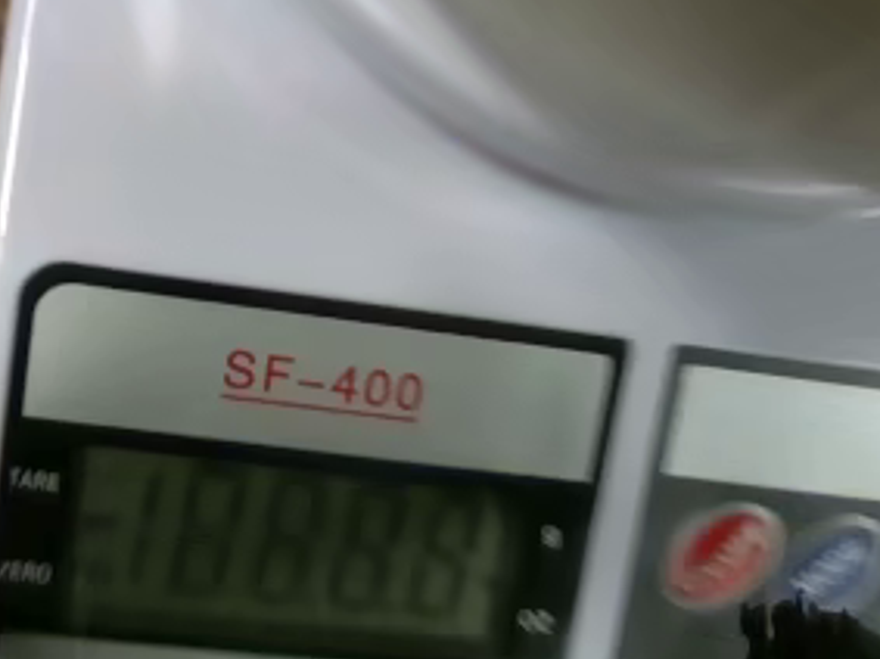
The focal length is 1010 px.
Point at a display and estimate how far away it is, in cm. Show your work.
Position in the image: (231, 548)
Edges: (74, 538), (512, 565)
Size in pixels = √((512 − 74)² + (565 − 538)²) = 439 px
Real size ≈ 5.0 cm
Distance from the camera = focal length × real size ÷ size in pixels = 1010 × 5.0 ÷ 439 = 11.5 cm
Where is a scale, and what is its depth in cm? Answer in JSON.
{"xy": [418, 421], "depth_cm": 11.3}
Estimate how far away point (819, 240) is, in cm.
11.6
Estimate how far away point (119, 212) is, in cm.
10.8
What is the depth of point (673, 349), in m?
0.115
